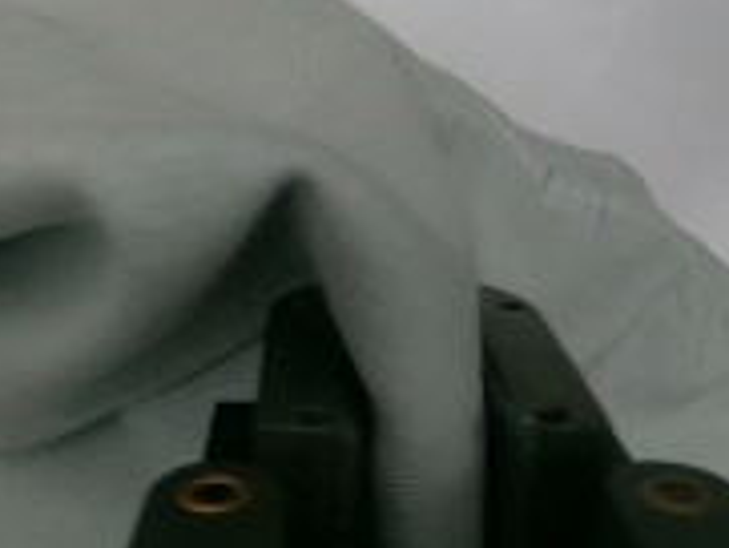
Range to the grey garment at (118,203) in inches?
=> roughly 3.3 inches
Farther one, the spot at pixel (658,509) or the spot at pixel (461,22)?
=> the spot at pixel (461,22)
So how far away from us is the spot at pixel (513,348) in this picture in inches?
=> roughly 3.7 inches
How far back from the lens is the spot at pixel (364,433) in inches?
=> roughly 3.3 inches
